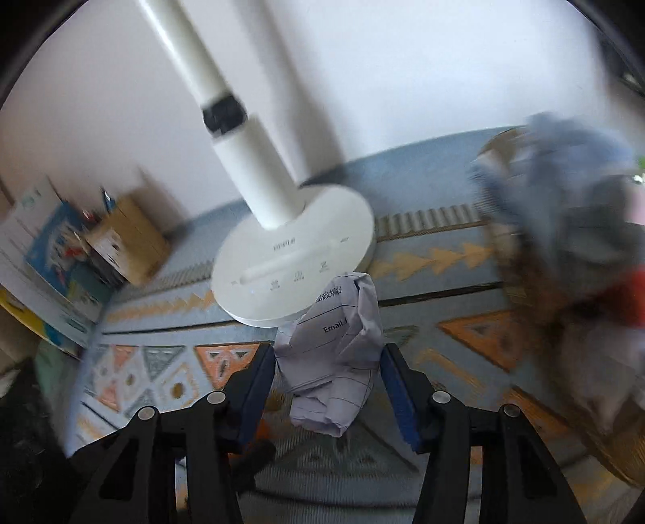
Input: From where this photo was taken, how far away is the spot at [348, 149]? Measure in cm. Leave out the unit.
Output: 23.6
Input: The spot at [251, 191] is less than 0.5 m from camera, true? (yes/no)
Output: Yes
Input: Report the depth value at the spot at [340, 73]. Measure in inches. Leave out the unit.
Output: 6.6
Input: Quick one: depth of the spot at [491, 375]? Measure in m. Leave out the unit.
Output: 0.111
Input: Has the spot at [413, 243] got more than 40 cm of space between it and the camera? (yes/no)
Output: No
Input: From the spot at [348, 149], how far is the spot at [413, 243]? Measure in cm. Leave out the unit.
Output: 13.2
